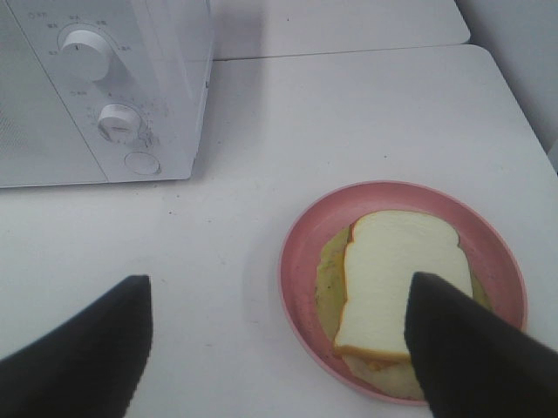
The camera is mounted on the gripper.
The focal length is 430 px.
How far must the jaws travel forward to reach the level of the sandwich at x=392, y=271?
20.8 cm
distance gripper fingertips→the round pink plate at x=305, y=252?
30.4 cm
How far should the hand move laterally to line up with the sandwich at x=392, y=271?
right by 9.8 cm
